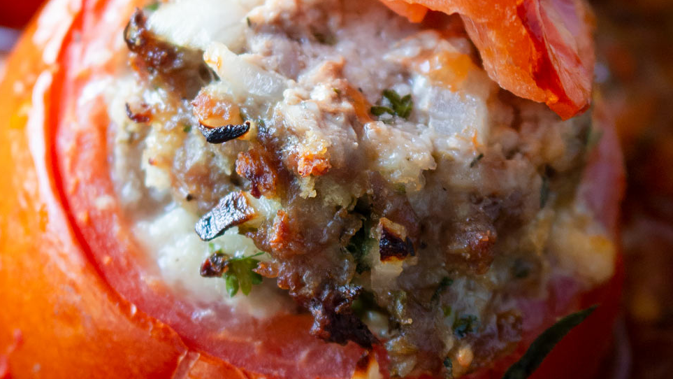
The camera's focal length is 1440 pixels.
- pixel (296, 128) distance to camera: 13.9 cm
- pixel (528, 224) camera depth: 14.9 cm
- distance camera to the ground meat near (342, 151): 13.8 cm
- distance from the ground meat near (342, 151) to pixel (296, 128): 0.5 cm
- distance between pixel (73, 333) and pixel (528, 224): 4.9 cm
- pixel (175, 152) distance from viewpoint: 14.9 cm
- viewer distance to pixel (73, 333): 15.3 cm
